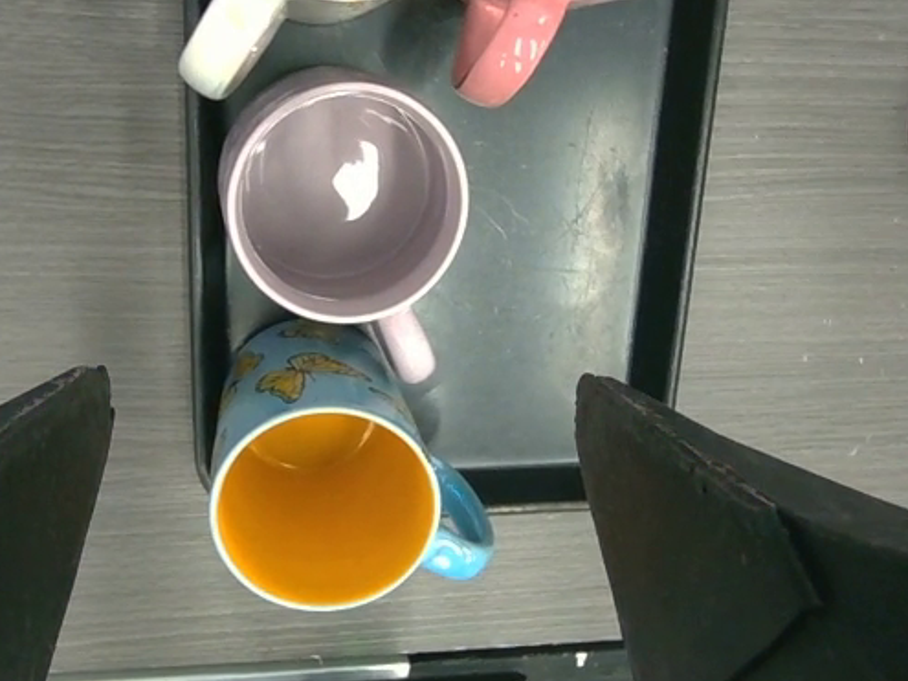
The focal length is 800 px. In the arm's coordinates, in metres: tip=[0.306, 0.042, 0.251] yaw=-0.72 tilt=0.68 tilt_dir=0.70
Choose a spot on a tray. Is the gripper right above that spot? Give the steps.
Tray: at (556, 305)
Going straight down, the gripper lands at: (287, 226)
Offset right in the image ≈ 0.137 m
Offset up in the image ≈ -0.044 m
Image right, in the arm's axes = (cos(yaw), sin(yaw)) = (cos(-0.72), sin(-0.72)) = (0.752, -0.659)
Image up, in the arm's axes = (-sin(yaw), cos(yaw)) = (0.659, 0.752)
Move = offset right × image right + offset up × image up = 0.137 × (0.752, -0.659) + (-0.044) × (0.659, 0.752) = (0.074, -0.123) m
New position = tip + move = (0.306, 0.042) + (0.074, -0.123) = (0.380, -0.081) m
Length of the move = √(0.074² + (-0.123)²) = 0.144 m
Lined up (within 0.02 m)? 0.144 ≥ 0.02, so no
